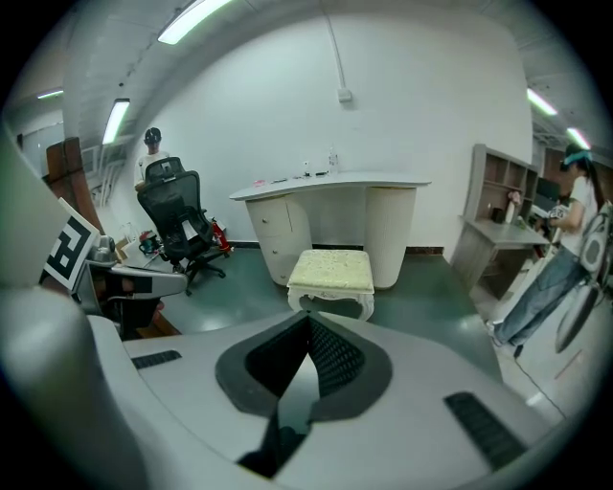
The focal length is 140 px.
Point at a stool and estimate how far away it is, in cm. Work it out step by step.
Position in the image: (331, 270)
Opposite edges: (287, 283), (373, 285)
Apparent size = √((373 - 287)² + (285 - 283)²) = 86 px
Actual size ≈ 33.8 cm
Depth = focal length · actual size / apparent size = 140 · 33.8 / 86 = 55.0 cm
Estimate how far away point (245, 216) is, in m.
1.428
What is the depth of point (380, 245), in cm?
77.5
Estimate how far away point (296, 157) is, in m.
1.015
